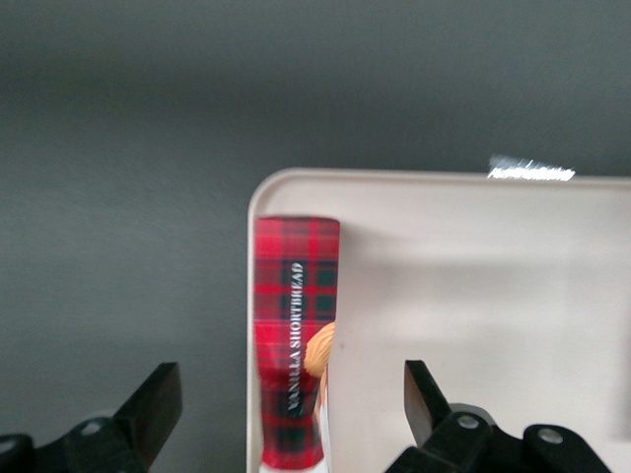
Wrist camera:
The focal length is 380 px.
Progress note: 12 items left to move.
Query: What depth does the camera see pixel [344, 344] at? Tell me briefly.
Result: Roughly 291 millimeters from the viewpoint.
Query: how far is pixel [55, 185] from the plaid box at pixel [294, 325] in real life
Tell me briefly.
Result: Just about 219 millimeters.
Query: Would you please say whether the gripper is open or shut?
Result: Open
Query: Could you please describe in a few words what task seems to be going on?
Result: Picking or placing packaged shortbread
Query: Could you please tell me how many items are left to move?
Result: There are 12 items left to move.
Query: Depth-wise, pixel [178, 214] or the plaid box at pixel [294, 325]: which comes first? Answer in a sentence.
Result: I'd say the plaid box at pixel [294, 325].
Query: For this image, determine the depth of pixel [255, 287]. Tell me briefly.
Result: Close to 184 millimeters.
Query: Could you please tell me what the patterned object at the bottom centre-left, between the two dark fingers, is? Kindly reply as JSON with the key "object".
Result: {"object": "vanilla shortbread package"}
